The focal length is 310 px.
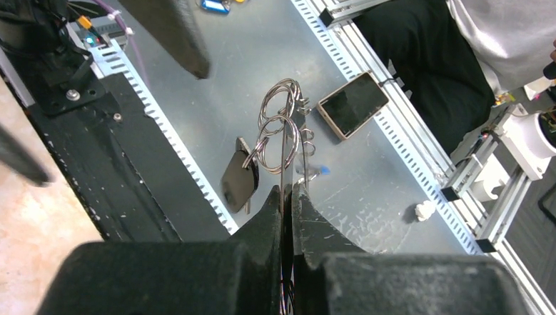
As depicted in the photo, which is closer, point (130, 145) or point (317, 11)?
point (130, 145)

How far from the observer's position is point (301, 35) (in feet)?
1.901

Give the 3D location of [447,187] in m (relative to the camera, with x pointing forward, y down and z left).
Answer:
(0.579, 0.058, -0.327)

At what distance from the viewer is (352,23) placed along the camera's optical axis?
0.661 meters

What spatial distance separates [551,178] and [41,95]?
3.213 metres

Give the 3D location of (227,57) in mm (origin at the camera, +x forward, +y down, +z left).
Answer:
(491, -159, 80)

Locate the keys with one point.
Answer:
(238,182)

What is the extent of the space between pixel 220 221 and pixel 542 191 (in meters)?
2.857

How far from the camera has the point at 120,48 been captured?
0.424 metres

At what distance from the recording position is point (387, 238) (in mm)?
501

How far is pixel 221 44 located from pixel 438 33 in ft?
1.983

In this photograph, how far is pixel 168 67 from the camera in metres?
0.443

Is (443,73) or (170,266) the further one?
(443,73)

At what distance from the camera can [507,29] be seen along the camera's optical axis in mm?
771

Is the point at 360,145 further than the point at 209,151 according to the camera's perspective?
Yes

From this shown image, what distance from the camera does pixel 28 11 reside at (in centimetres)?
28.5

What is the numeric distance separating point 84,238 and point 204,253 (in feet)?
1.208

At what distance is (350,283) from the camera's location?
35 mm
